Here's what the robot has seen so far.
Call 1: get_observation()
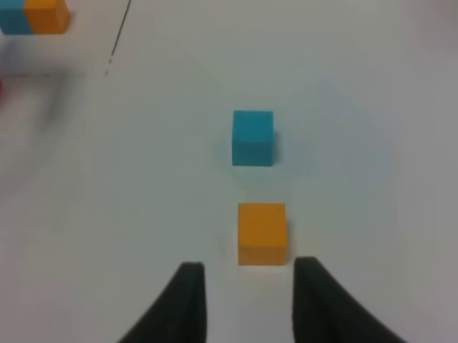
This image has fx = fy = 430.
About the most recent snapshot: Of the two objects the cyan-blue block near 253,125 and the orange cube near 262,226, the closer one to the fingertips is the orange cube.
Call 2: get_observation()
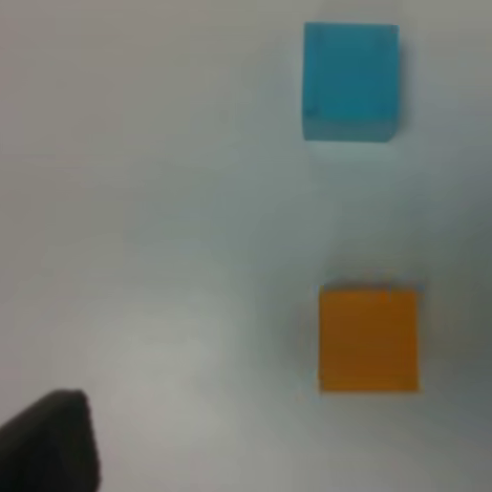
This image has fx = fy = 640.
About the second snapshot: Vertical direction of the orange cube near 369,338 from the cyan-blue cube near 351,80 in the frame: down
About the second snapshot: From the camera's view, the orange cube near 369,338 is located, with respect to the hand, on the right.
